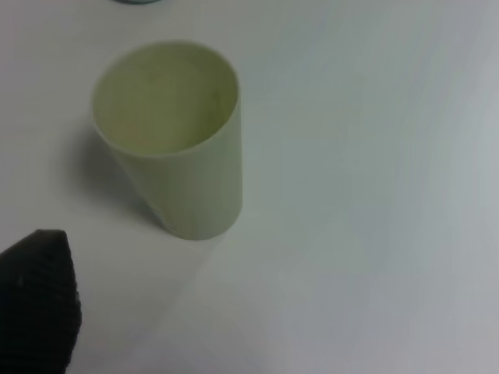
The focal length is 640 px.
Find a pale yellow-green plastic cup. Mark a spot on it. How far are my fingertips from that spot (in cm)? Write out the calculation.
Where the fingertips would meet: at (343, 282), depth ≈ 12.0 cm
Pale yellow-green plastic cup: at (166, 102), depth ≈ 36.7 cm
Ahead = object depth − fingertip depth = 36.7 − 12.0 = 24.7 cm
Right of the fingertips ≈ -9.7 cm
Down from the fingertips ≈ -4.2 cm
Distance = √(ahead² + right² + down²) = √(24.7² + (-9.7)² + (-4.2)²) = 26.9 cm
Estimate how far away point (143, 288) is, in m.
0.381
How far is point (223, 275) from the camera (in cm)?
38.8
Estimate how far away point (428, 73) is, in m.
0.490
